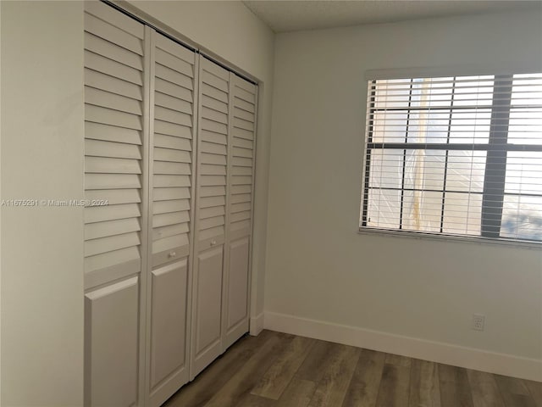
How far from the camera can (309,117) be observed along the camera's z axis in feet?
10.4

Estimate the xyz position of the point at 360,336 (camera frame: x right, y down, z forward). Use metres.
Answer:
(0.69, 1.03, 3.13)

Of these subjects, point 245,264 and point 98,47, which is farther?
point 245,264

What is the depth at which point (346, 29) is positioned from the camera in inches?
120

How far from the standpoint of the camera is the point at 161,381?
87.3 inches

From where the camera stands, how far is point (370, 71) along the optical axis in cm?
299

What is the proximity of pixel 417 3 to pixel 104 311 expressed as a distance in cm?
257

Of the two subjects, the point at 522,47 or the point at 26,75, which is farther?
the point at 522,47

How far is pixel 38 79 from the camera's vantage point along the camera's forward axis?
125 cm

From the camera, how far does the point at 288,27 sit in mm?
3090

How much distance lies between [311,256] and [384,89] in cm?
139

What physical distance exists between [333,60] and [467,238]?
1632mm

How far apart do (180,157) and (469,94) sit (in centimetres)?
202

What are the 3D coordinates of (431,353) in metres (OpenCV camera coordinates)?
(1.17, 1.09, 2.95)

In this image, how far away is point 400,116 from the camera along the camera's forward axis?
296 cm

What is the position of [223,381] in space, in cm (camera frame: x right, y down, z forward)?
(-29, 112, 253)

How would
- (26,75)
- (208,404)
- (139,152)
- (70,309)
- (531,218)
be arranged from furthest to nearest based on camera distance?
(531,218) → (208,404) → (139,152) → (70,309) → (26,75)

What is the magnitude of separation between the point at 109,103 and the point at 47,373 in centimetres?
106

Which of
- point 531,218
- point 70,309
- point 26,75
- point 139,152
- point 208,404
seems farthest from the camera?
point 531,218

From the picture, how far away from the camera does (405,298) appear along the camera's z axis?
9.90ft

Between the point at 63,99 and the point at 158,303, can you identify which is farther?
the point at 158,303

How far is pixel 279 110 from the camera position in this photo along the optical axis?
10.7 feet

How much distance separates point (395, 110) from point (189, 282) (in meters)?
1.90
